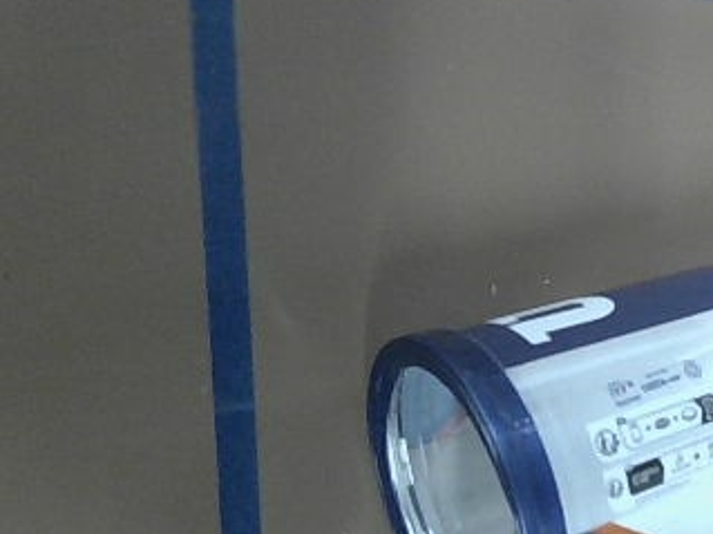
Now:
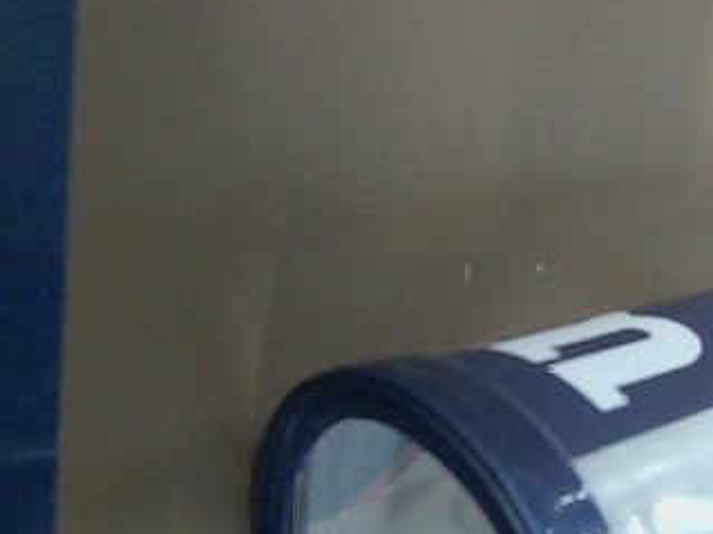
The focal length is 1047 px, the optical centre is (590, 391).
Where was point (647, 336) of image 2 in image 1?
[581, 306]
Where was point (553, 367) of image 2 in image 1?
[511, 326]
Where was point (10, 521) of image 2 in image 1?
[233, 446]
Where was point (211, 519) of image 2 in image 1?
[345, 448]
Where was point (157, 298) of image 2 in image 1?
[300, 319]
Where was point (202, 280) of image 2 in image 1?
[324, 307]
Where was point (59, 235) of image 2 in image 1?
[244, 288]
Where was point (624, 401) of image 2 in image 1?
[549, 339]
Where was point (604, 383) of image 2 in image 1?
[540, 331]
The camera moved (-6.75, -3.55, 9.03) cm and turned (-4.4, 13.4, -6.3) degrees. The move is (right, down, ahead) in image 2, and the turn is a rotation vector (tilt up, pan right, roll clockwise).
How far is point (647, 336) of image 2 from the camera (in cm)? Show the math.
Same point in image 1: (581, 306)
Lens distortion: small
With the camera's turn undone = (581, 306) rotated by (4.4, -13.4, 6.3) degrees = (345, 206)
Parallax in x = 345 - 647 = -302 px
Pixels from centre = 345 - 590 = -245 px
Depth = (focal length · move right - pixels from centre · move ahead) / parallax = (1047 · (-6.75) - (-245) · 9.03) / (-302) = (-7067.25 - (-2212.35)) / (-302) = -4854.9 / (-302) = 16.1 cm
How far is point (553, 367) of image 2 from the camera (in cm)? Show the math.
Same point in image 1: (511, 326)
Lens distortion: small
With the camera's turn undone = (511, 326) rotated by (4.4, -13.4, 6.3) degrees = (267, 217)
Parallax in x = 267 - 553 = -286 px
Pixels from centre = 267 - 590 = -323 px
Depth = (focal length · move right - pixels from centre · move ahead) / parallax = (1047 · (-6.75) - (-323) · 9.03) / (-286) = (-7067.25 - (-2916.69)) / (-286) = -4150.56 / (-286) = 14.5 cm
